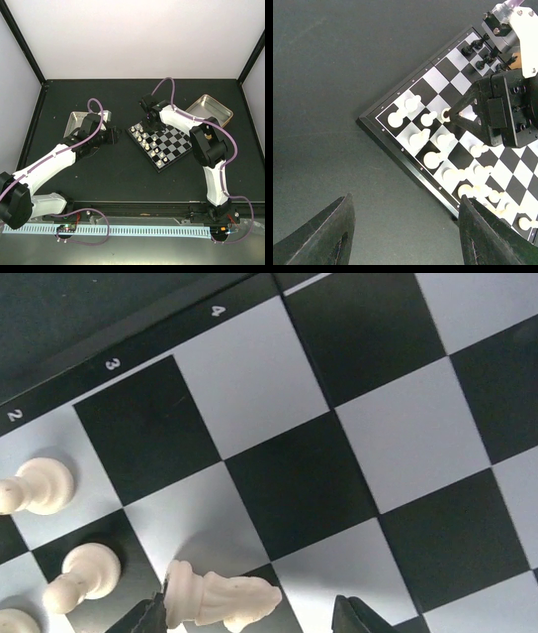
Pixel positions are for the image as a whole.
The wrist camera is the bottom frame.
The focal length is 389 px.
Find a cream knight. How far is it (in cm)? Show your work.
Location: (221, 599)
Edge pixels: (165, 593), (279, 602)
Apparent span = sqrt((279 - 165)**2 + (602 - 593)**2) = 114 px
Physical span ~ 3.2 cm
Depth = focal length * physical span / apparent span = 389 * 3.2 / 114 = 10.9 cm
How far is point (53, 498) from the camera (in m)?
0.104
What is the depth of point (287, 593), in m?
0.110
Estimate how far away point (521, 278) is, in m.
0.096
